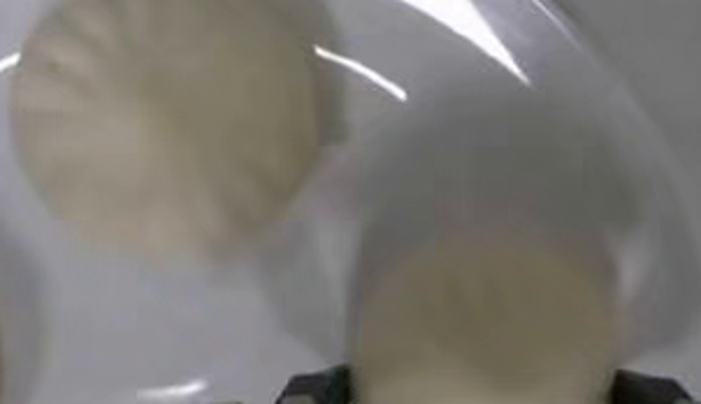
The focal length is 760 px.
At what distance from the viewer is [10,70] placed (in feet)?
0.75

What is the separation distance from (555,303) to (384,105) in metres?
0.08

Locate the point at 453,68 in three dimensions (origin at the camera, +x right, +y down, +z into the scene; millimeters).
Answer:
(31, -39, 221)

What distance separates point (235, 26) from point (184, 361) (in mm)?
101

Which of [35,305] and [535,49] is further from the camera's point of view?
[35,305]

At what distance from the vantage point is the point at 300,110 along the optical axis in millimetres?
216

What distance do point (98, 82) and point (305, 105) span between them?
5.3 centimetres

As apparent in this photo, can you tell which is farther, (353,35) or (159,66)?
(353,35)

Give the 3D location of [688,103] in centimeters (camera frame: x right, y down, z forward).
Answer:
(11.2, -3.3, 24.0)

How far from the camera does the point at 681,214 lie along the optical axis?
0.21 m

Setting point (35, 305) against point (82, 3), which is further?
point (35, 305)

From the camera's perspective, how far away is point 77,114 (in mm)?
202

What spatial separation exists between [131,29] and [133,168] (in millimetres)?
35

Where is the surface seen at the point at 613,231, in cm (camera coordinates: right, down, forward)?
(8.0, 0.9, 22.2)

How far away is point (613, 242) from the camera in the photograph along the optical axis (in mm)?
223

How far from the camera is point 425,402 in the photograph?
0.730 ft

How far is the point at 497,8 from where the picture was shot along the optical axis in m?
0.21

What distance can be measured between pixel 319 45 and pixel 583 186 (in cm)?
8.9

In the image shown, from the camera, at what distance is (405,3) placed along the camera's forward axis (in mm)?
217

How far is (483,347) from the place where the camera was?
22.2 centimetres

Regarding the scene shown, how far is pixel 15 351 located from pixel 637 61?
0.696ft
